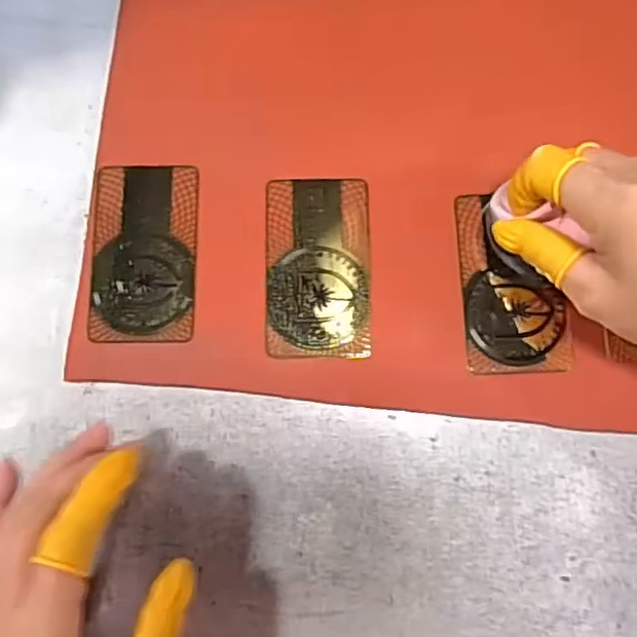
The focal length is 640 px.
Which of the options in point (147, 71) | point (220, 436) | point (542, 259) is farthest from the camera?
point (147, 71)

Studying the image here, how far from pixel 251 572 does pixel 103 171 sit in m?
0.201

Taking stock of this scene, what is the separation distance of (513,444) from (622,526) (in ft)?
0.194

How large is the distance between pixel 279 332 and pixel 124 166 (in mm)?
111

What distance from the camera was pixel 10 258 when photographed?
0.309 meters

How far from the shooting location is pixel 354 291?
11.75 inches

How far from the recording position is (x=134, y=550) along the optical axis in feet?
0.938

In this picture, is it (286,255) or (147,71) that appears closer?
(286,255)

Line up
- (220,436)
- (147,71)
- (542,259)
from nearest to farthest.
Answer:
(542,259) → (220,436) → (147,71)

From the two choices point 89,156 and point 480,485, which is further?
point 89,156

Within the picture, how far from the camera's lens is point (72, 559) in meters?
0.227

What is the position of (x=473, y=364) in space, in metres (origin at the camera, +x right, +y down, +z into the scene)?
(0.071, 0.021, 0.294)

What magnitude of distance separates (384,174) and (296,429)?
129 mm

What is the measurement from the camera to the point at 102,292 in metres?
0.298

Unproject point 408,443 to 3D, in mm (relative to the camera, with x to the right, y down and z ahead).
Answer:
(41, 57, 294)

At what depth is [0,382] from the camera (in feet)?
0.986

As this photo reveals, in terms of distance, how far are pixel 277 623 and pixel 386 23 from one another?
329 mm

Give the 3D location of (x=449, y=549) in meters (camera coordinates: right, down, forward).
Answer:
(0.058, 0.103, 0.286)

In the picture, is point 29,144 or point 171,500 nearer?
point 171,500

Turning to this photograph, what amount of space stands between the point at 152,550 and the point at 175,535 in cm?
1.2

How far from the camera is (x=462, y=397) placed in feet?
0.964

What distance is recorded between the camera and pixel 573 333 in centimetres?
29.2

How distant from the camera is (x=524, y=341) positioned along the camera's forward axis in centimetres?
29.3
